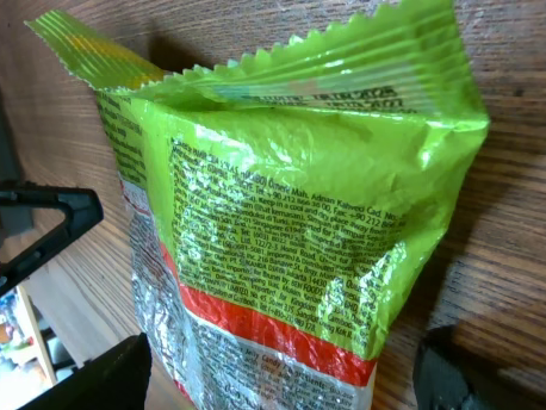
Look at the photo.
### Where does the green snack bag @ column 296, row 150 sit laterally compared with the fingertips?
0.3 cm to the right

